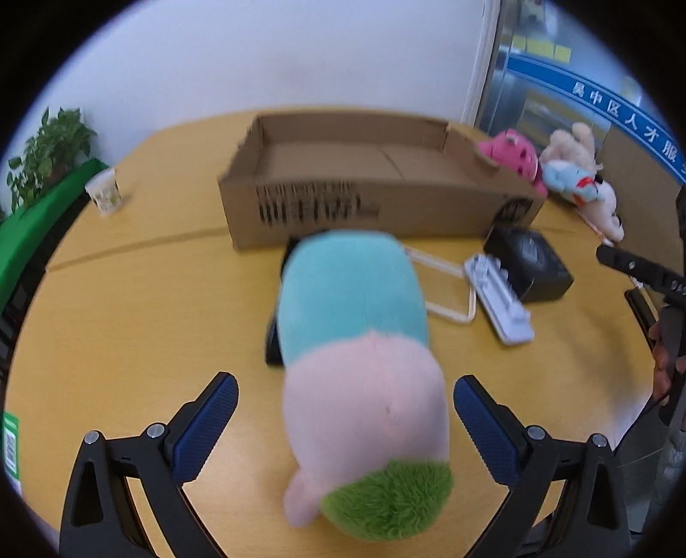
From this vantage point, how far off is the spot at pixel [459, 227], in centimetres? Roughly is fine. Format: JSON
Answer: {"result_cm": 31}
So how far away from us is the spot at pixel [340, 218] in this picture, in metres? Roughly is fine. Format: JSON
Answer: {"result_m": 0.27}
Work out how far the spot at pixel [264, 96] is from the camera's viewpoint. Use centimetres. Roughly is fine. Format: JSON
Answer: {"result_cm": 74}
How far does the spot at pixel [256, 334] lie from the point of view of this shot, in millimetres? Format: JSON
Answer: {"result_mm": 234}
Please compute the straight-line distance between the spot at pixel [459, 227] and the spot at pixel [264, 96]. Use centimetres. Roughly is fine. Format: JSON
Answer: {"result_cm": 91}
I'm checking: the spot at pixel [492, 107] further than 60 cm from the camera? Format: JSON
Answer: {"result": true}
